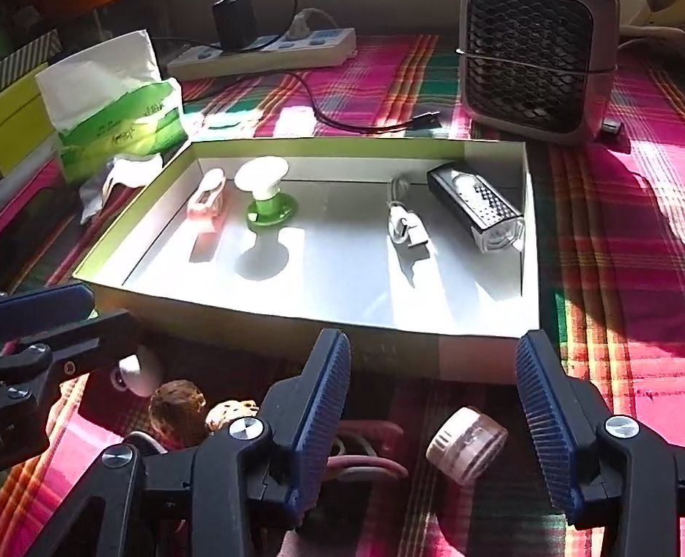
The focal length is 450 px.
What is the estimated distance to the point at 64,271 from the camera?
0.985 ft

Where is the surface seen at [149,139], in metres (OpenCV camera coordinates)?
(-0.183, -0.120, 0.377)

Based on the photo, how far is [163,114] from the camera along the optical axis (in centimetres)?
37.4

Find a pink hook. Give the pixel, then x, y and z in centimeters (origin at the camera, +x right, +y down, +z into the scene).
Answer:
(363, 451), at (0.6, 6.7, 16.6)

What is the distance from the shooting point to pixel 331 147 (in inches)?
11.39

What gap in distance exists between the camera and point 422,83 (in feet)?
1.35

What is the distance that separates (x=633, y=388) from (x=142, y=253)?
0.963 ft

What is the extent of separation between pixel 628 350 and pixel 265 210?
226mm

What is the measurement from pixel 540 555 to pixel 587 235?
180 millimetres

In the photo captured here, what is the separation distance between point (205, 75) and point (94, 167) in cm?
23.6

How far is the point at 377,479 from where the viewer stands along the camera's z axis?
0.17m

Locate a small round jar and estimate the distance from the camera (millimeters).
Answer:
[466,444], 148 millimeters

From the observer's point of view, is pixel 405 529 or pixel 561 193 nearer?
pixel 405 529

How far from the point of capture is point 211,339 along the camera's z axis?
0.22 metres

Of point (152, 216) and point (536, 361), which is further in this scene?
point (152, 216)

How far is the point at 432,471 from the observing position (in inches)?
6.53

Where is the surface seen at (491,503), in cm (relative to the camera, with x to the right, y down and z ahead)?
(5.3, 8.8, 15.1)

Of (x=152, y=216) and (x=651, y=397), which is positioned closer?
(x=651, y=397)

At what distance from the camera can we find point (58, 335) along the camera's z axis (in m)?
0.14

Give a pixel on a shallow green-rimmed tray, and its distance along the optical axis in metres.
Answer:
(213, 304), 0.194 metres
